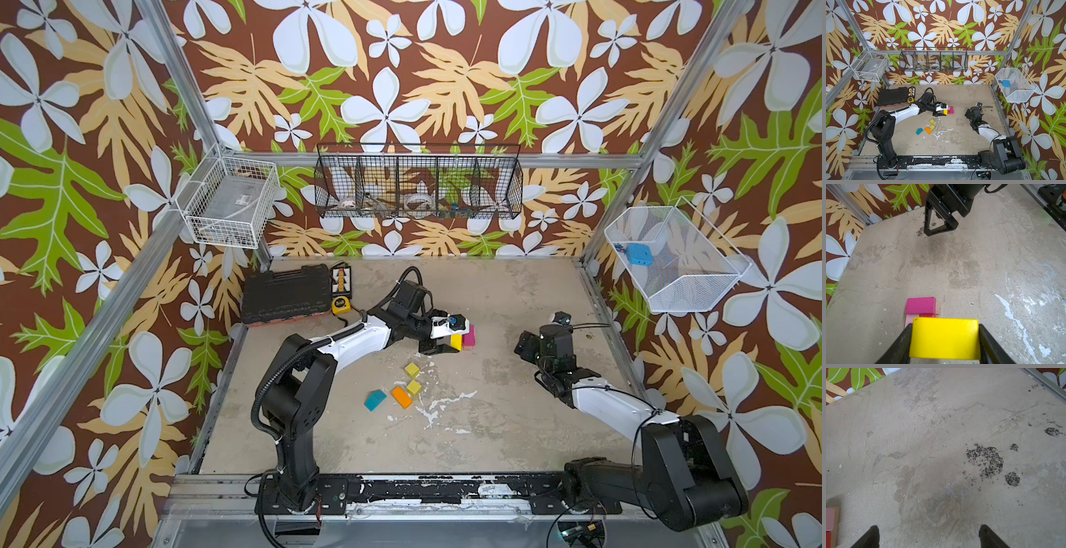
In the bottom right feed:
How much more forward travel do the fingers need to be level with the tan plank at pixel (836, 524)? (in millimetres)
75 millimetres.
How far does the red brick at pixel (826, 542) sit from the gripper fingertips? (in millimetres)
My estimate: 171 millimetres.
Side offset from my fingertips to the tan plank at pixel (836, 524)? (in millimetres)
Probably 147 millimetres left.
